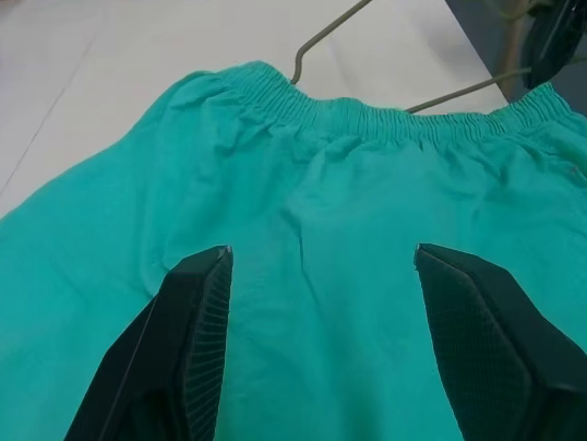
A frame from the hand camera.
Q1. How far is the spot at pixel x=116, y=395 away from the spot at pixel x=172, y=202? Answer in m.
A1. Roughly 0.205 m.

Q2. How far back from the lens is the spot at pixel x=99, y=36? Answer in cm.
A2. Depth: 48.2 cm.

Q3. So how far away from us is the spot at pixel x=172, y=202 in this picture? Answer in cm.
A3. Roughly 25.7 cm from the viewpoint.

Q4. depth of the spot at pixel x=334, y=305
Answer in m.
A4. Roughly 0.203 m.

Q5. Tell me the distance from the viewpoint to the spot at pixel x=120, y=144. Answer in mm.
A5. Approximately 296 mm.

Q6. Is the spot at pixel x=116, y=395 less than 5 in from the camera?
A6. yep

